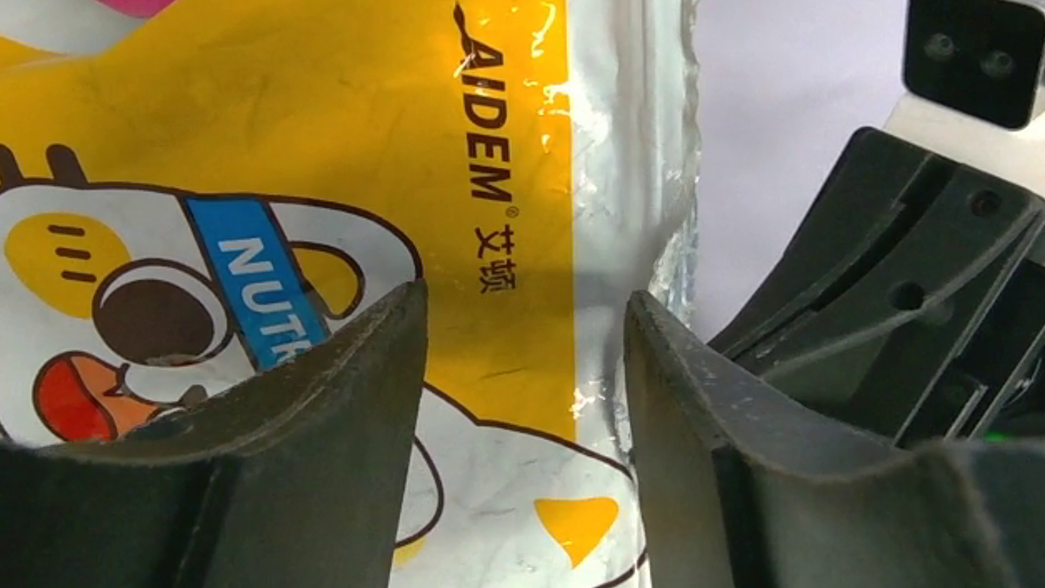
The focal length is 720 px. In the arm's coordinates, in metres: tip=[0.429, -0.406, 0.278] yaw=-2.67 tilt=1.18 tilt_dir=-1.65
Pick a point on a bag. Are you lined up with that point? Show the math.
Bag: at (170, 160)
Where the gripper would land if lowered vertically: (524, 300)
Gap right in the image ≈ -0.056 m
Gap up in the image ≈ 0.026 m
Image right, in the arm's axes = (cos(yaw), sin(yaw)) = (cos(-2.67), sin(-2.67)) = (-0.891, -0.454)
Image up, in the arm's axes = (-sin(yaw), cos(yaw)) = (0.454, -0.891)
Move = gap right × image right + gap up × image up = -0.056 × (-0.891, -0.454) + 0.026 × (0.454, -0.891) = (0.062, 0.002) m
Target = tip + move = (0.429, -0.406) + (0.062, 0.002) = (0.491, -0.404) m
Distance to move = √(0.062² + 0.002²) = 0.062 m
Lined up (within 0.02 m)? 0.062 ≥ 0.02, so no
